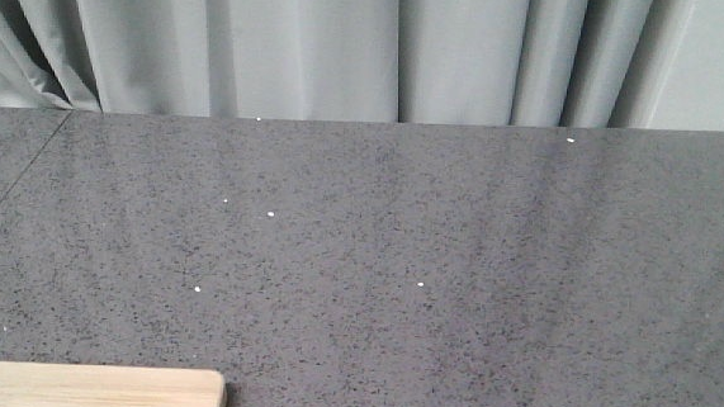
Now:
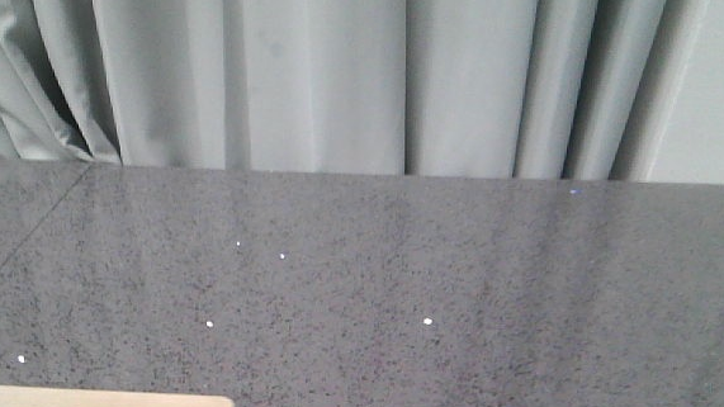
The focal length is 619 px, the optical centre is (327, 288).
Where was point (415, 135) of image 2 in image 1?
[408, 79]
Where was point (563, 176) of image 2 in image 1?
[561, 124]
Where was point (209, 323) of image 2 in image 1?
[197, 289]
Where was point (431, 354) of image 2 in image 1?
[423, 320]
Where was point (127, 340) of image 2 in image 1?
[113, 307]
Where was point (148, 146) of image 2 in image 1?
[129, 92]
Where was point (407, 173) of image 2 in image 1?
[400, 121]
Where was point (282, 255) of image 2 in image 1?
[270, 213]
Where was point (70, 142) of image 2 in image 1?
[46, 89]
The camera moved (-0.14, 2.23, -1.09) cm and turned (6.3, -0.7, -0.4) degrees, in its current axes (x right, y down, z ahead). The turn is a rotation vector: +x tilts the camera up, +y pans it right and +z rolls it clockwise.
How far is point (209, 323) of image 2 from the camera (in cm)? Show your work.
Same point in image 1: (197, 289)
Lens distortion: small
Without the rotation = (197, 289) rotated by (-6.3, 0.7, 0.4) degrees = (204, 356)
Disparity in y = 356 − 323 = 33 px
Pixels from centre = 356 − 288 = 68 px
Depth = (focal length × move down − pixels from centre × move ahead) / disparity = (619 × 2.23 − 68 × (-1.09)) / 33 = (1380.37 − (-74.12)) / 33 = 1454.49 / 33 = 44.1 cm
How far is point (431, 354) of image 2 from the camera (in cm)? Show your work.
Same point in image 1: (423, 320)
Lens distortion: small
Without the rotation = (423, 320) rotated by (-6.3, 0.7, 0.4) degrees = (431, 390)
Disparity in y = 390 − 354 = 36 px
Pixels from centre = 390 − 288 = 102 px
Depth = (focal length × move down − pixels from centre × move ahead) / disparity = (619 × 2.23 − 102 × (-1.09)) / 36 = (1380.37 − (-111.18)) / 36 = 1491.55 / 36 = 41.4 cm
